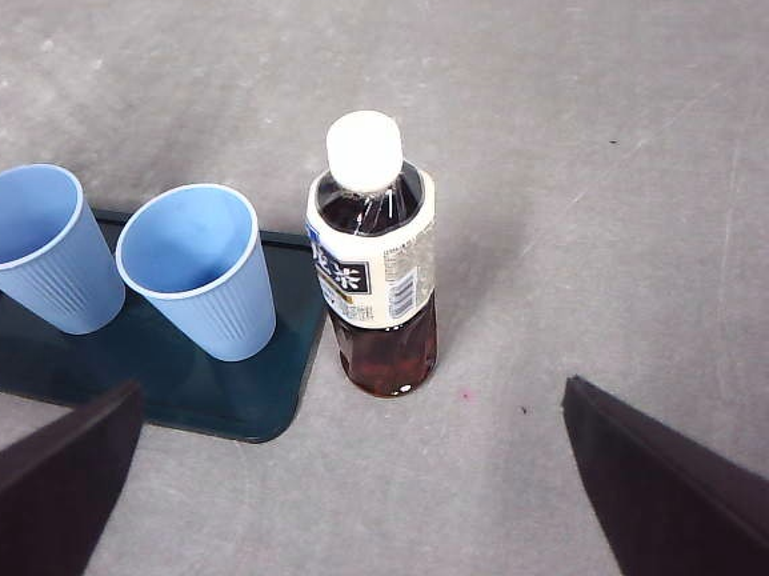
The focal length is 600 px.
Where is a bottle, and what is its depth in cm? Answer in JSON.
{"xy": [371, 206], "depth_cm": 25.7}
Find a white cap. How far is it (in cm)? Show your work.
Position in the image: (364, 142)
Endpoints: (364, 111), (364, 192)
Size in the image = 192 - 111 = 81 px
True size ~ 3.5 cm
Depth = focal length * true size / size in the image = 600 * 3.5 / 81 = 25.9 cm
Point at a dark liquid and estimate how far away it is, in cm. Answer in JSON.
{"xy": [388, 362], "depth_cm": 35.4}
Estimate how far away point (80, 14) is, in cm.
68.7
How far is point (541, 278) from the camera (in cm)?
43.6
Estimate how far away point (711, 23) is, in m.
0.575
